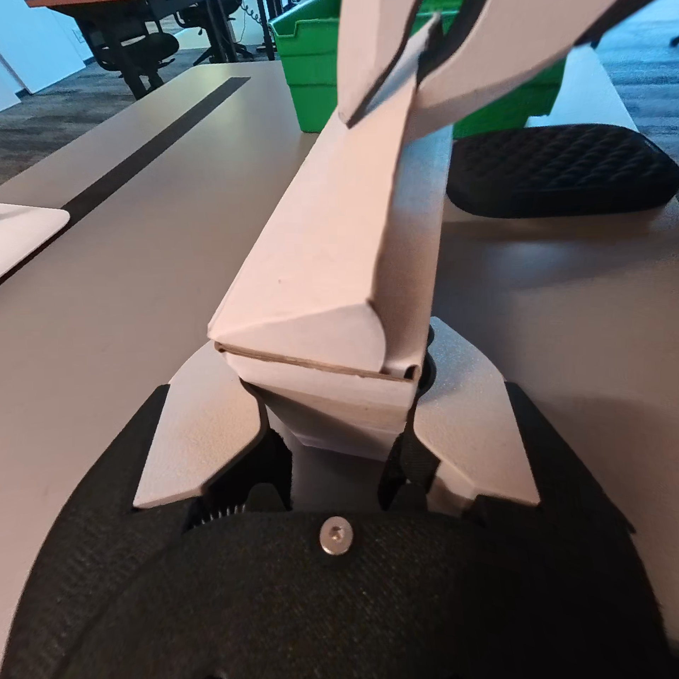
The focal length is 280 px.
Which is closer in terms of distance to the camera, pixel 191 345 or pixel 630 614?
pixel 630 614

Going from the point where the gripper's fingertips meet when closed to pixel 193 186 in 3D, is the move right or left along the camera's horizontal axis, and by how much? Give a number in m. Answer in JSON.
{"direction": "left", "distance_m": 0.169}

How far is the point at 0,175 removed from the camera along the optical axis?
2.180 metres

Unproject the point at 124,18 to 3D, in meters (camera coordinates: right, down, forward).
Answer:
(-1.300, -1.936, 1.721)

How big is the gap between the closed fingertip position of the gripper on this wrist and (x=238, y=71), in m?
0.708

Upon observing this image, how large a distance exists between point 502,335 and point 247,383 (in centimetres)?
16.5

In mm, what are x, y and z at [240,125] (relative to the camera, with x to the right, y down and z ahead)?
(-146, -315, 419)

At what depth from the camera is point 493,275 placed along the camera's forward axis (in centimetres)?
21.3

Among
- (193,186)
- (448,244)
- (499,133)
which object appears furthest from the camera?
(193,186)

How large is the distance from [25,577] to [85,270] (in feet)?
0.775

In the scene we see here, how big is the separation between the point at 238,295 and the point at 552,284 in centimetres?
22.2

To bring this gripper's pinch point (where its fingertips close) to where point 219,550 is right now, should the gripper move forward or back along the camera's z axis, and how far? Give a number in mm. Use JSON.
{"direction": "back", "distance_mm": 96}

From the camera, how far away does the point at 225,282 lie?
238mm

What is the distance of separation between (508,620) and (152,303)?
10.60 inches

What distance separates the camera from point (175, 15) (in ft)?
8.893

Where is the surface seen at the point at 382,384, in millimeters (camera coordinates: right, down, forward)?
(10, 11, 68)

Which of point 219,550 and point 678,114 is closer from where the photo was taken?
point 219,550

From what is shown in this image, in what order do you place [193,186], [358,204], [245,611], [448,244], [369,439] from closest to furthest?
[245,611], [358,204], [369,439], [448,244], [193,186]

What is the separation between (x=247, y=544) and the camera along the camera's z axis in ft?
0.158

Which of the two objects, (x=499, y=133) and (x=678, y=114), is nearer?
(x=499, y=133)

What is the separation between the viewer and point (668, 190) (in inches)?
9.01

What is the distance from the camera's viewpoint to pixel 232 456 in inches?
2.62

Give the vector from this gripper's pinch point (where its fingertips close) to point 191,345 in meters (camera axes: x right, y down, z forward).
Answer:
(-0.106, 0.014, 0.061)

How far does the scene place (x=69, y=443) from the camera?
17.2cm

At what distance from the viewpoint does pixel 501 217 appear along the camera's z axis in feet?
0.813

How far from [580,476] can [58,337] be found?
1.033ft

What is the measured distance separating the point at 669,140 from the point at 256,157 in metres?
2.313
